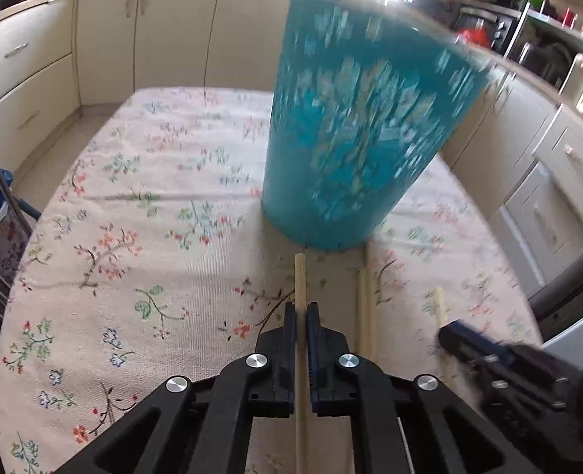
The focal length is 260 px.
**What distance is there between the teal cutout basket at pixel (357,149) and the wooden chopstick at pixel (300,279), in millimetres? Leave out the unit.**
76

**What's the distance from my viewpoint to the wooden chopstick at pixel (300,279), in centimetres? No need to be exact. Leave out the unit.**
14

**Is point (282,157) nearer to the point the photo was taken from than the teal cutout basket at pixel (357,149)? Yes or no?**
No

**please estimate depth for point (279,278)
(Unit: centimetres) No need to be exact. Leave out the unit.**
17

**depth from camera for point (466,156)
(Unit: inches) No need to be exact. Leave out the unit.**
34

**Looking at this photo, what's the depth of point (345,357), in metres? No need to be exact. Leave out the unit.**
0.07

